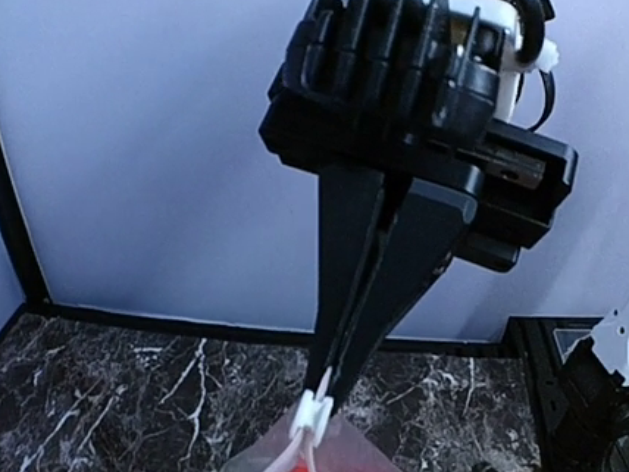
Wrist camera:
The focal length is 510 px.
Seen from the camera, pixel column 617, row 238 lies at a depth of 58.5 centimeters.
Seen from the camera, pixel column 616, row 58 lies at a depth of 46.4 centimeters.
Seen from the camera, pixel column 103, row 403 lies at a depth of 53.8 centimeters.
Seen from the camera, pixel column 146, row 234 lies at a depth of 65.6 centimeters.
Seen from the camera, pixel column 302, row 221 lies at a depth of 62.4 centimeters.
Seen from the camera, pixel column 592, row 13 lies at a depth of 44.3 centimeters.
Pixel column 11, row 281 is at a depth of 67.6 centimeters.
